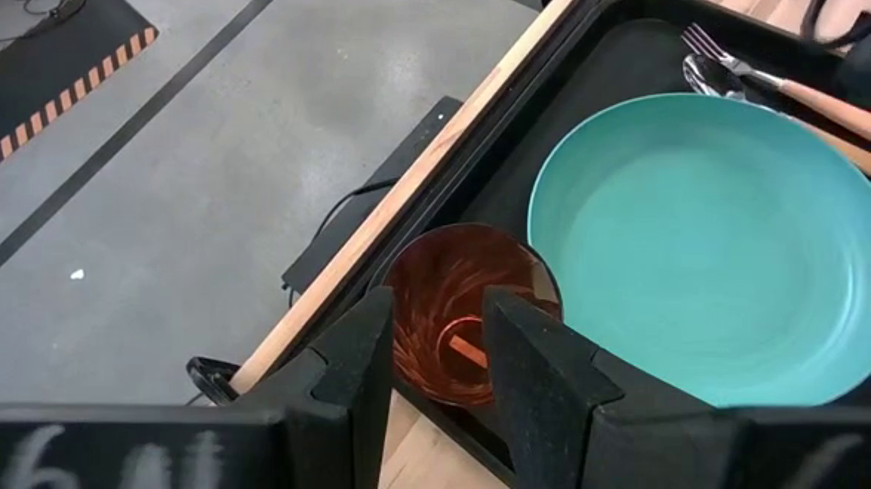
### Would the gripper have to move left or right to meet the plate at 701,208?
right

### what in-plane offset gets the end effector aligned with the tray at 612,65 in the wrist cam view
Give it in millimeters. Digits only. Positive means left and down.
-193, -44

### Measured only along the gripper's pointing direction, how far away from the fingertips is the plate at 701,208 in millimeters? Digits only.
276

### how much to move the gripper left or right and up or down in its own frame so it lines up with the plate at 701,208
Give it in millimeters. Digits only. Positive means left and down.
-235, 64

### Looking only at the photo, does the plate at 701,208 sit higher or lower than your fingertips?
higher

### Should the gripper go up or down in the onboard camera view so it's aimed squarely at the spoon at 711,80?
up

